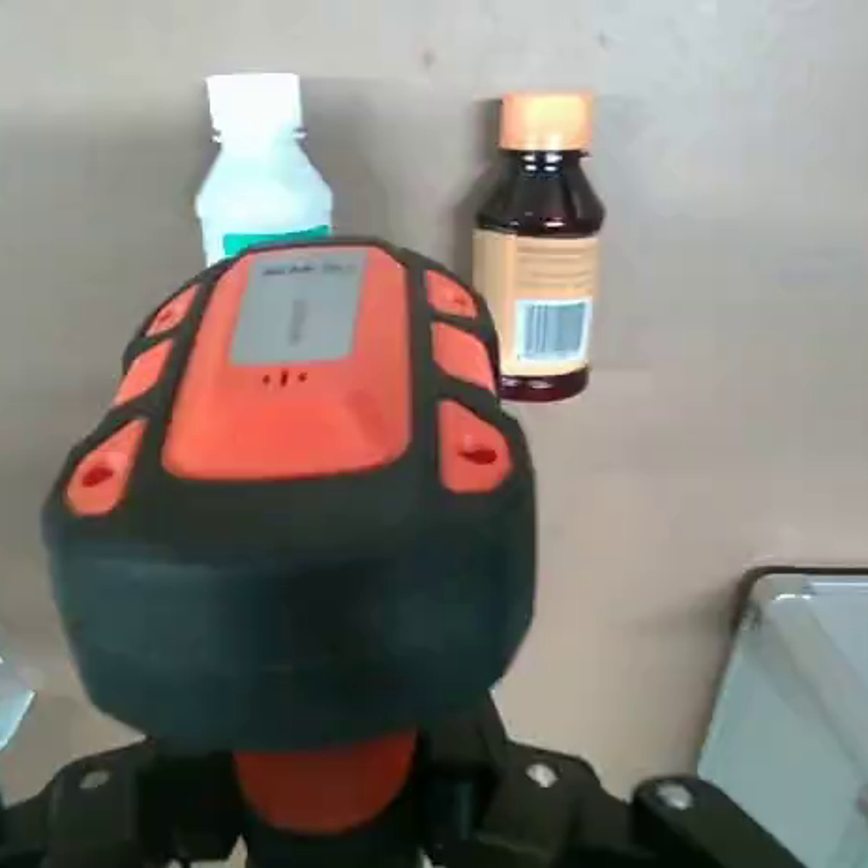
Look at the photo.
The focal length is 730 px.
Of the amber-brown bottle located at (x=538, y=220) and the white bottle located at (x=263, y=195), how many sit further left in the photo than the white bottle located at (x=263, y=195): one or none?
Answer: none
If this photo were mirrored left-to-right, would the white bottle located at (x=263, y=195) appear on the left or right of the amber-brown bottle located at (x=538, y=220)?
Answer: right
